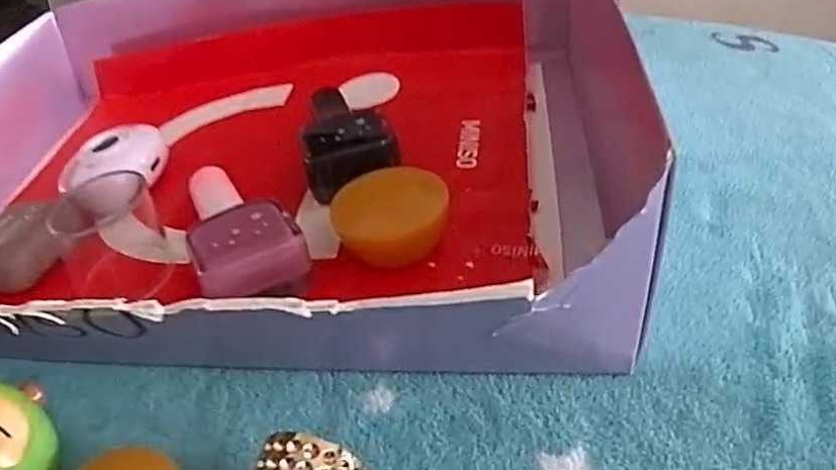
1. Estimate how far from the lens the orange puck at pixel x=387, y=219 is.
about 7.0 inches
2. How wide is the orange puck at pixel x=387, y=219, so I know how far to open the claw?
about 1.4 inches
